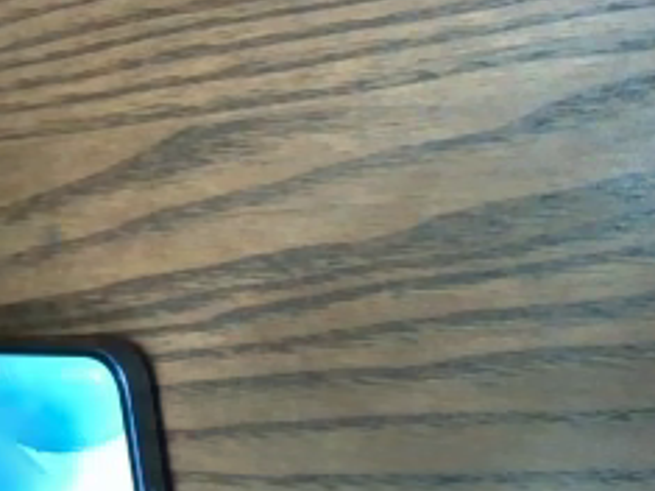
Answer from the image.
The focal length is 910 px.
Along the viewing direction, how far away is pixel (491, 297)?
around 147 mm
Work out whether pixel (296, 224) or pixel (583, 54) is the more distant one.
pixel (296, 224)
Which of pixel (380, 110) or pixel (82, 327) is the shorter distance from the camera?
pixel (380, 110)
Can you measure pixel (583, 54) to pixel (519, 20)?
around 11 mm
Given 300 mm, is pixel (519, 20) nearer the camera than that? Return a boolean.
true
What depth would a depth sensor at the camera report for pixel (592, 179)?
around 138 mm
